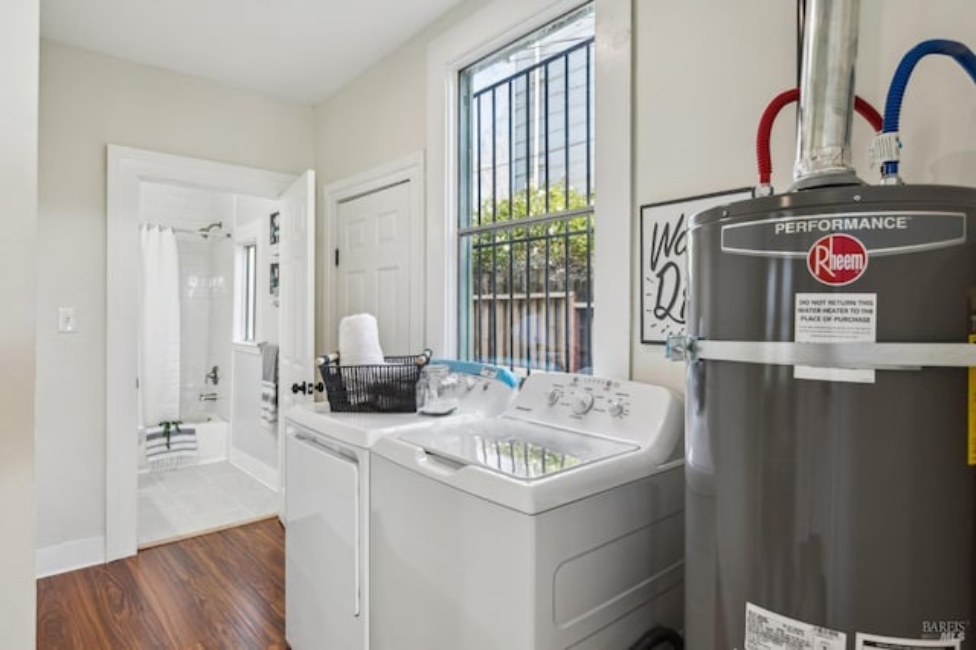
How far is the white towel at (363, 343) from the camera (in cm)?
203.1
